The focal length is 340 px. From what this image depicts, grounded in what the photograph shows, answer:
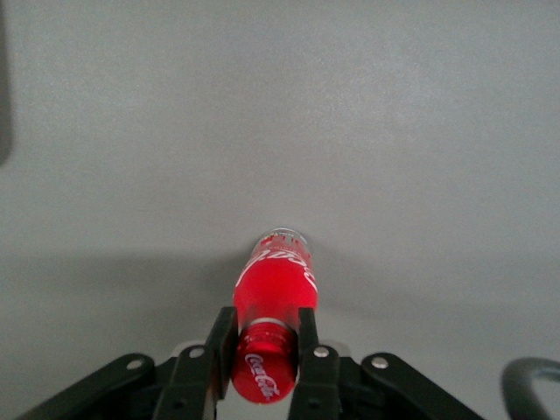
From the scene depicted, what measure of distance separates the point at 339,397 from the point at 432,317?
0.27 m

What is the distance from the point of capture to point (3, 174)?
29.9 centimetres

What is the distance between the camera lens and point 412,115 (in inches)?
11.92

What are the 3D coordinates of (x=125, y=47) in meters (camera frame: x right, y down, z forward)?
(-0.137, -0.141, 0.289)

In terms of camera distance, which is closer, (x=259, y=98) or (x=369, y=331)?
(x=259, y=98)

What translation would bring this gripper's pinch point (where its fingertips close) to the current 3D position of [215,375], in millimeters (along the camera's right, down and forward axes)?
(-13, 3, -41)

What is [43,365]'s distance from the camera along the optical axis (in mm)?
320

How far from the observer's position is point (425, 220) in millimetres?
314

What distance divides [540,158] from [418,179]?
0.12 meters

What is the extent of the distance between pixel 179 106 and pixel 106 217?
0.12 m

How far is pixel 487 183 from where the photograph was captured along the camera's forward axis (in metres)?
0.31

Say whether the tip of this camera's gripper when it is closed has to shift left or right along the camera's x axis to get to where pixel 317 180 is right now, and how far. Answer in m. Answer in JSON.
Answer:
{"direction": "right", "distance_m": 0.040}

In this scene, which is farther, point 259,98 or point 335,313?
point 335,313

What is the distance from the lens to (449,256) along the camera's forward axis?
31.9cm

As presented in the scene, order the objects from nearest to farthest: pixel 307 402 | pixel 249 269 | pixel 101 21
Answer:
pixel 307 402
pixel 249 269
pixel 101 21

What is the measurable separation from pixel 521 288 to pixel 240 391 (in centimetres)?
31.5

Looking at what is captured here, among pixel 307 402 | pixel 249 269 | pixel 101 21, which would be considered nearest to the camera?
pixel 307 402

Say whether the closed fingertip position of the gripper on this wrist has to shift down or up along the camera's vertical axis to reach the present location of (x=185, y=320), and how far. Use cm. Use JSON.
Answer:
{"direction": "down", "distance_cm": 5.1}

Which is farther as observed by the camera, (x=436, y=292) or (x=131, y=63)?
(x=436, y=292)

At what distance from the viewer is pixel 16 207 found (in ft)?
0.99

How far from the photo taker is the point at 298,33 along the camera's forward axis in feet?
0.96

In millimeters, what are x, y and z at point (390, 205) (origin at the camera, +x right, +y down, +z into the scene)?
(98, -5, 311)

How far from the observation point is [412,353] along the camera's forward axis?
329 mm

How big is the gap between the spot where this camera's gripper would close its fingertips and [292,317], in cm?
1.4

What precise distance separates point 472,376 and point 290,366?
29.7cm

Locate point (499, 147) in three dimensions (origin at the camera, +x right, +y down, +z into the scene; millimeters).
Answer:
(198, -58, 308)

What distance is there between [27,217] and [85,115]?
0.11m
